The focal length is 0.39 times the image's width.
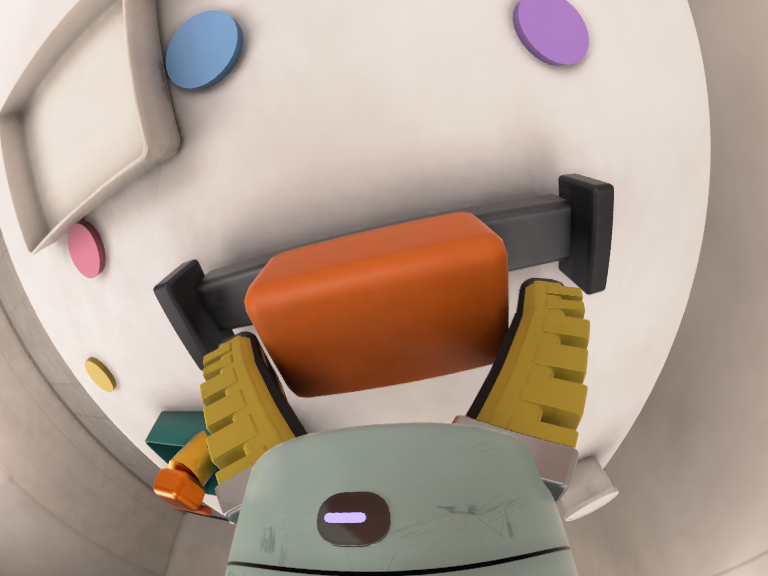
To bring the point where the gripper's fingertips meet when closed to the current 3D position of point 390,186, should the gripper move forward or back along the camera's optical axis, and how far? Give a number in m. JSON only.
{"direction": "forward", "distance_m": 0.041}

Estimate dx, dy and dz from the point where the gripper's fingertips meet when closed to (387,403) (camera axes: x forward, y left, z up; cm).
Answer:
(12.3, -0.1, -7.7)

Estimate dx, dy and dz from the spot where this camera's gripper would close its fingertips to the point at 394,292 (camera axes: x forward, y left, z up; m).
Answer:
(-0.027, -0.001, 0.020)

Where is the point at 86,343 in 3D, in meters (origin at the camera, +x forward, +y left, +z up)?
(0.211, 0.337, -0.063)

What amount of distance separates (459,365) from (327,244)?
0.222ft

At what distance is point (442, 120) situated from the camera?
0.460 feet

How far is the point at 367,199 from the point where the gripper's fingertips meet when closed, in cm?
8.4

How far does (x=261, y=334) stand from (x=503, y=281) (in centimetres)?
8.3

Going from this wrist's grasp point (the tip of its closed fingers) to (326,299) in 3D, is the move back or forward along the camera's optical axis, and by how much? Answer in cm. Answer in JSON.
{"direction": "back", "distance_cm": 2.6}

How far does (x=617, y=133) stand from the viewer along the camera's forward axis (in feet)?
0.448

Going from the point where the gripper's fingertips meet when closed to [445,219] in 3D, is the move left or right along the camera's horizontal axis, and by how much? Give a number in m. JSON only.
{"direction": "right", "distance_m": 0.021}

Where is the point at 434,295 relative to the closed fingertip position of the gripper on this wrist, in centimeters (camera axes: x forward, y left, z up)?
(-2.6, -1.3, 1.9)

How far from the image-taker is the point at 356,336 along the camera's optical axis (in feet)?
0.318

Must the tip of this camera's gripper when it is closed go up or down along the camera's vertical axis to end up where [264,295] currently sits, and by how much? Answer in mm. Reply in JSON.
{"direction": "up", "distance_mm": 19}

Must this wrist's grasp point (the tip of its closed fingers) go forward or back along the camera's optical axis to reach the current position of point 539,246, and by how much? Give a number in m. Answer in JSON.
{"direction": "forward", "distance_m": 0.025}

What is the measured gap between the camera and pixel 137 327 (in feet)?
0.655

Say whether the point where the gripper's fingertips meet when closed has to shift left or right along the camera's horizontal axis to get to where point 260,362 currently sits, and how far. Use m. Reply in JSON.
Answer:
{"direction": "left", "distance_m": 0.045}

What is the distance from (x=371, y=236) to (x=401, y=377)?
0.175 feet

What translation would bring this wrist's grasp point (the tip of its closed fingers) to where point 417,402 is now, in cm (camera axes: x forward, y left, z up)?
(12.4, -2.7, -7.7)

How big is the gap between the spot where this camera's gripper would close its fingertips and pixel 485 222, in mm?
73
